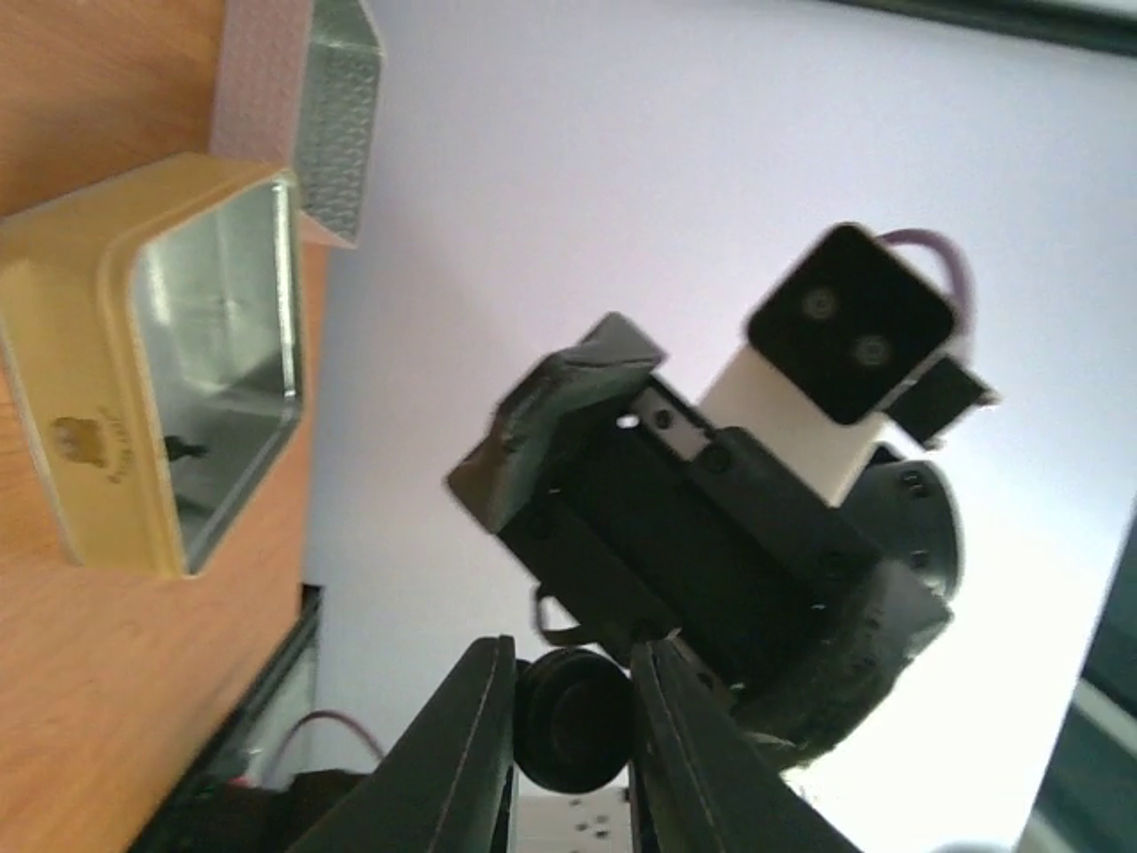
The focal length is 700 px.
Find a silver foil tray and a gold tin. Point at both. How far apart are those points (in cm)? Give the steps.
Silver foil tray: pixel (329, 107), depth ≈ 57.9 cm
Gold tin: pixel (125, 445), depth ≈ 30.5 cm
Gap in the image plane ≈ 27.7 cm
Depth gap = 57.9 − 30.5 = 27.4 cm
Distance = √(gap in the image plane² + depth gap²) = √(27.7² + 27.4²) = 39.0 cm
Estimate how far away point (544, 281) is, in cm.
74.6
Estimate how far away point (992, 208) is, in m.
0.728
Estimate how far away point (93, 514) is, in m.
0.326
